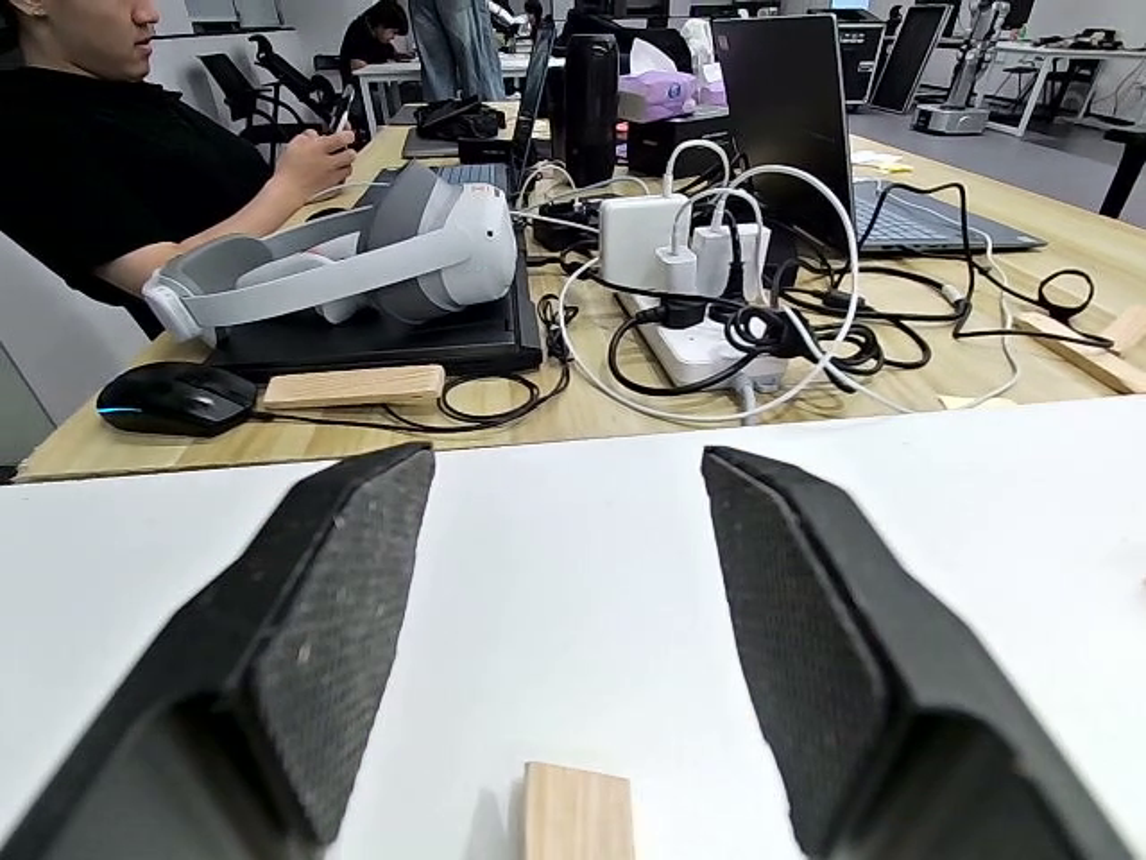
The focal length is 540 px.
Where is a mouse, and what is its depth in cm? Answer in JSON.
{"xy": [172, 398], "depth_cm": 34.8}
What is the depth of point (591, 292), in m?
0.51
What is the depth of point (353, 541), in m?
0.07
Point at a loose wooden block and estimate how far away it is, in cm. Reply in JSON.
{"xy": [350, 382], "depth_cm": 36.8}
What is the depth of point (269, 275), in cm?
38.3
